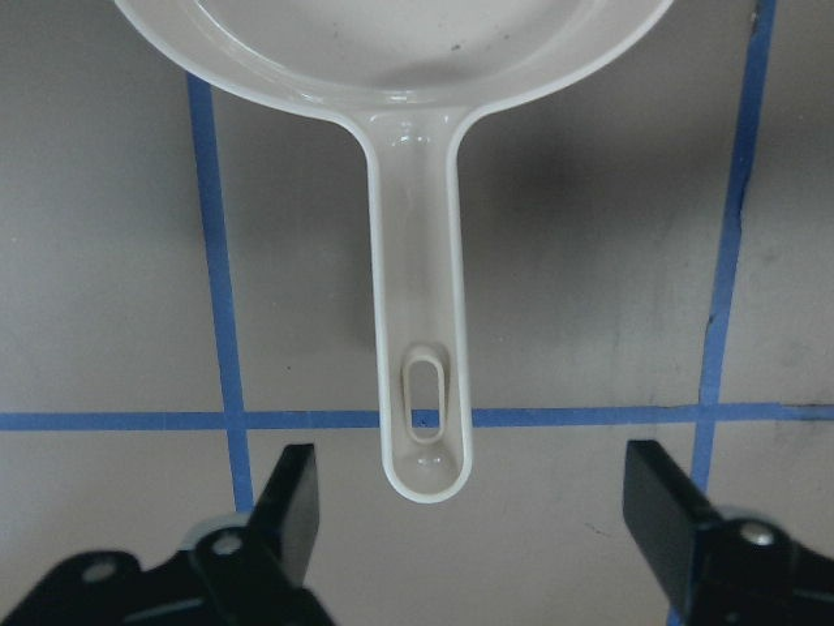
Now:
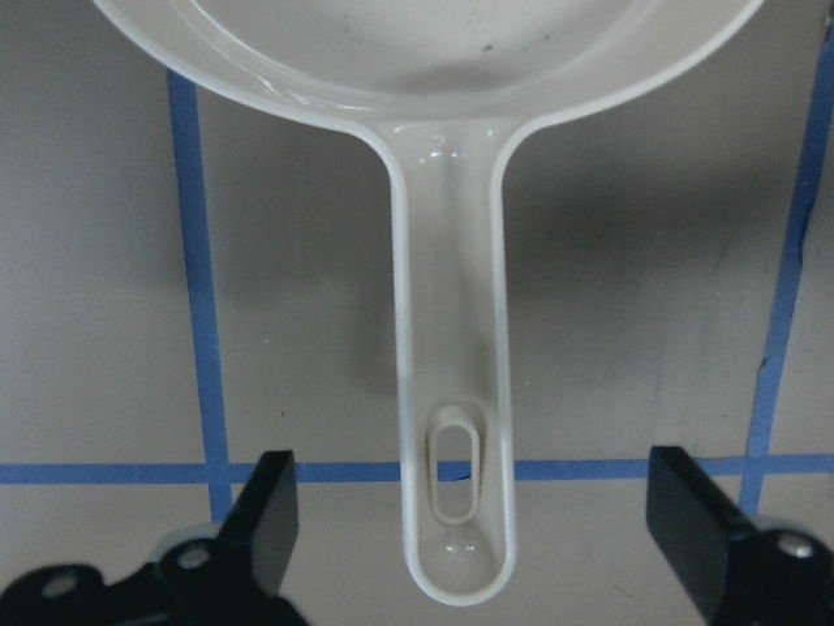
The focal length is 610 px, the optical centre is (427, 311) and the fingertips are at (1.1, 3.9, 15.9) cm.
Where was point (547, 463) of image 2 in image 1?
[520, 411]
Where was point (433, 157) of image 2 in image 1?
[402, 141]
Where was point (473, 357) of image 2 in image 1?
[439, 305]
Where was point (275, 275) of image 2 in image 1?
[280, 245]
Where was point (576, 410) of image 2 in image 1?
[544, 363]
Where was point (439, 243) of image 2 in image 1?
[408, 213]
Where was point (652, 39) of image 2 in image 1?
[590, 36]
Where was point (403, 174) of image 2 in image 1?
[376, 155]
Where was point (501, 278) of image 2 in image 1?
[456, 237]
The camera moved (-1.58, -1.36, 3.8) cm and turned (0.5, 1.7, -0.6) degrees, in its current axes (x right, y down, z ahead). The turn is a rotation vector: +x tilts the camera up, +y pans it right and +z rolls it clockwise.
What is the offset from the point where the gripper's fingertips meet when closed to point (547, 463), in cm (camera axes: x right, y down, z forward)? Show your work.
In image 1: (520, 411)
Lens distortion: small
Corrected for the turn = (520, 411) rotated by (-0.5, -1.7, 0.6) degrees = (501, 417)
Parallax in x = 501 - 547 = -46 px
Pixels from centre = 501 - 427 = 74 px
Depth = (focal length * move right - pixels from centre * move ahead) / parallax = (610 * (-1.58) - 74 * 3.8) / (-46) = (-963.8 - 281.2) / (-46) = -1245 / (-46) = 27.1 cm
Right of the camera = (x - centre x) * depth / focal length = (547 - 427) * 27.1 / 610 = 5.3 cm
Down from the camera = (y - centre y) * depth / focal length = (463 - 311) * 27.1 / 610 = 6.8 cm
Offset = (right, down, depth) - fingertips = (5.3, 6.8, 27.1) - (1.1, 3.9, 15.9) = (4.2, 2.9, 11.2) cm
Would closing now pinch that exact spot? no
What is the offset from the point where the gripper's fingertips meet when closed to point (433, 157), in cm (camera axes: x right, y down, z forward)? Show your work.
In image 1: (402, 141)
Lens distortion: small
Corrected for the turn = (402, 141) rotated by (-0.5, -1.7, 0.6) degrees = (386, 146)
Parallax in x = 386 - 433 = -47 px
Pixels from centre = 386 - 427 = -41 px
Depth = (focal length * move right - pixels from centre * move ahead) / parallax = (610 * (-1.58) - (-41) * 3.8) / (-47) = (-963.8 - (-155.8)) / (-47) = -808 / (-47) = 17.2 cm
Right of the camera = (x - centre x) * depth / focal length = (433 - 427) * 17.2 / 610 = 0.2 cm
Down from the camera = (y - centre y) * depth / focal length = (157 - 311) * 17.2 / 610 = -4.3 cm
Offset = (right, down, depth) - fingertips = (0.2, -4.3, 17.2) - (1.1, 3.9, 15.9) = (-0.9, -8.2, 1.3) cm
Would closing now pinch that exact spot? no
